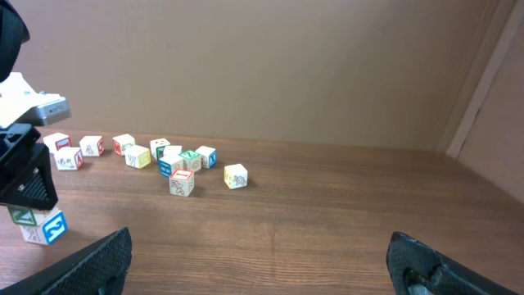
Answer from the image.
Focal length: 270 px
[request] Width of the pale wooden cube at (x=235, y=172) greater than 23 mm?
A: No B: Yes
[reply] B
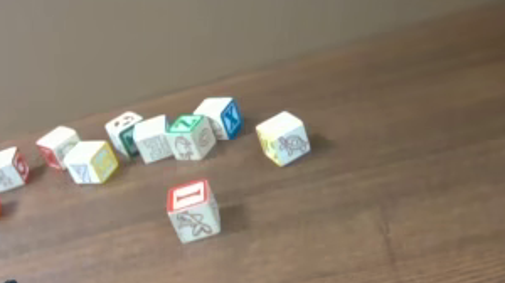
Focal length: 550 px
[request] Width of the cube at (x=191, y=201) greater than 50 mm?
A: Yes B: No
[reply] B
